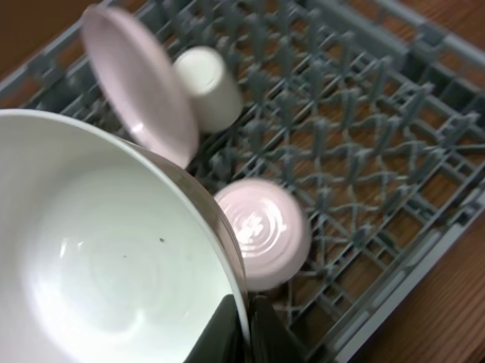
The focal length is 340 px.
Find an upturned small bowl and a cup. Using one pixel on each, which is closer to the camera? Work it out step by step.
Upturned small bowl: pixel (264, 233), depth ~ 33.1 cm
Cup: pixel (208, 87), depth ~ 36.7 cm
Compare the depths: 33.1 < 36.7
Closer to the camera: upturned small bowl
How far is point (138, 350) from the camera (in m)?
0.134
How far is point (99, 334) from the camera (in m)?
0.135
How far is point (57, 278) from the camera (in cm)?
13.5
